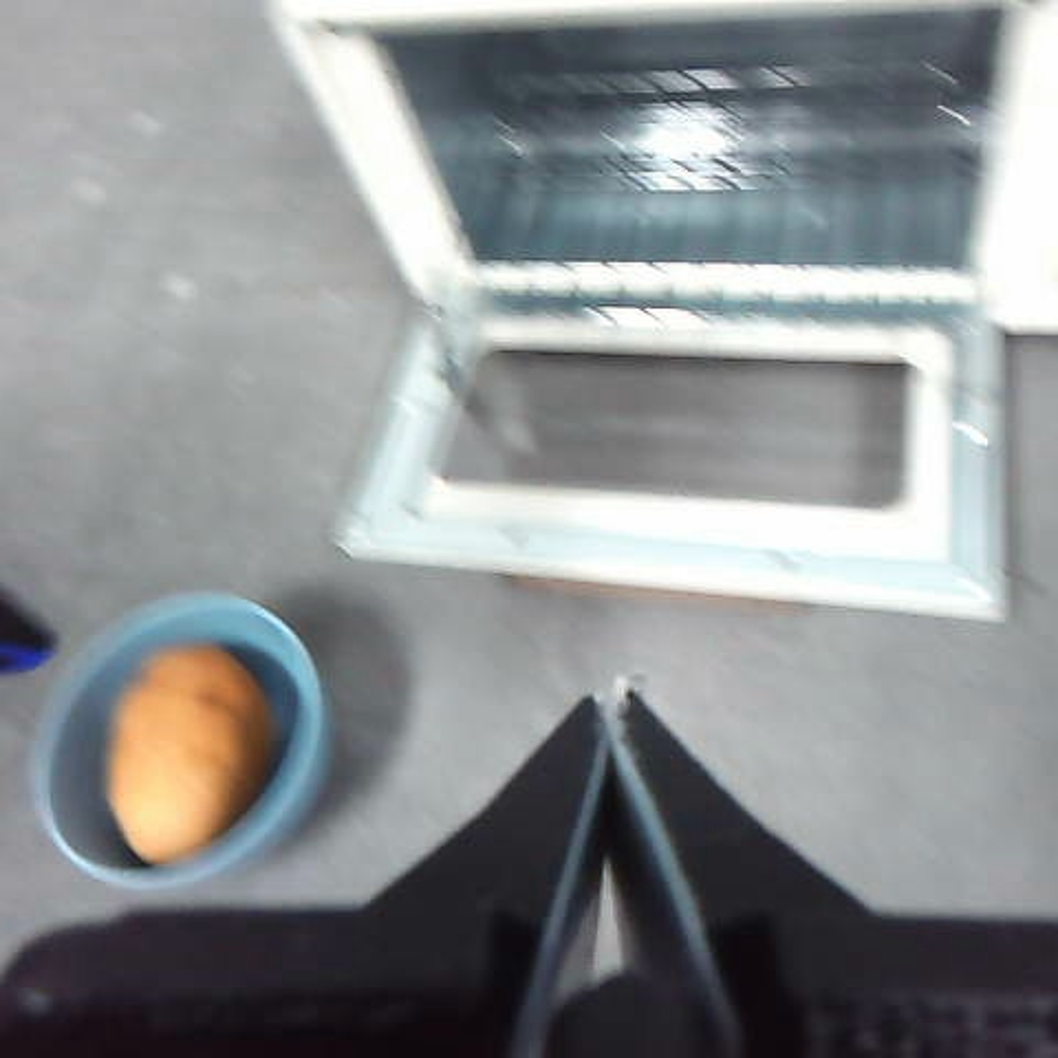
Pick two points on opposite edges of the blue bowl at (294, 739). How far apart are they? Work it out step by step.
Actual span: about 12.1 cm
Edge pixels: (37, 795), (323, 686)
Span in the image = sqrt((323 - 37)^2 + (795 - 686)^2) = 306 px
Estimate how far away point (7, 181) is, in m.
0.709
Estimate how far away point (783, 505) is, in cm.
48.3
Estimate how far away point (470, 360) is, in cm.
55.7
